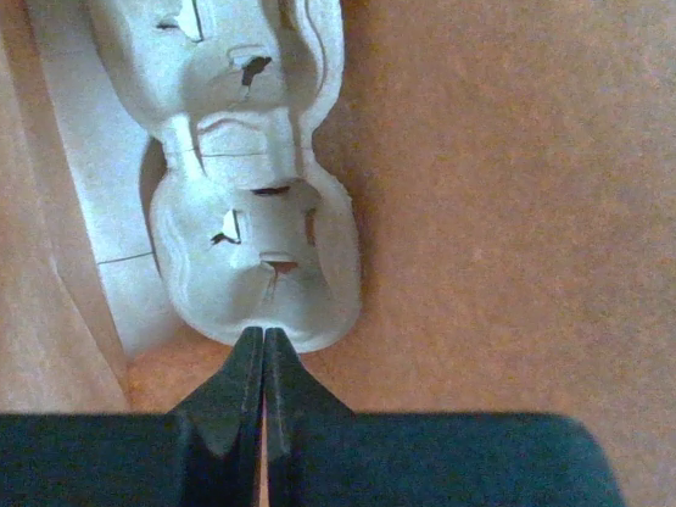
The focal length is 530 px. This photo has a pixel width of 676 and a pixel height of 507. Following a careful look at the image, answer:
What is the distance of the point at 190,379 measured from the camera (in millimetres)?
323

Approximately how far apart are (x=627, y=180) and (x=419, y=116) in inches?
3.23

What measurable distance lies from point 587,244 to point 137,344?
10.51 inches

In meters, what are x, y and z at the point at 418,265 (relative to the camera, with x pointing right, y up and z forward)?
(0.030, -0.005, 0.207)

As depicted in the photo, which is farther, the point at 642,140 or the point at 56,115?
the point at 56,115

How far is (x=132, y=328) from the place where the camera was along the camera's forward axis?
1.014 feet

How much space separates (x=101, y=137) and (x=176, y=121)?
0.150 ft

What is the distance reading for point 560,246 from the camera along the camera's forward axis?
0.14 metres

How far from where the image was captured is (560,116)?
13.3 cm

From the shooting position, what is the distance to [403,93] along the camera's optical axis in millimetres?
193

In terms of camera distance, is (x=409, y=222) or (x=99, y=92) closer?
(x=409, y=222)

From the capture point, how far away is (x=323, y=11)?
0.650ft

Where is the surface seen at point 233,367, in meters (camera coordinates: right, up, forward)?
(-0.022, -0.023, 0.105)

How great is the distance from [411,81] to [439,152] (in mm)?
28

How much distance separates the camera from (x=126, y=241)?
0.933ft

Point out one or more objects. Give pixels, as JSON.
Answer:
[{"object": "pale pulp cup carrier", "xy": [256, 196]}]

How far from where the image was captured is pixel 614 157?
4.78 inches

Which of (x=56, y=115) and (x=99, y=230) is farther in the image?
(x=99, y=230)
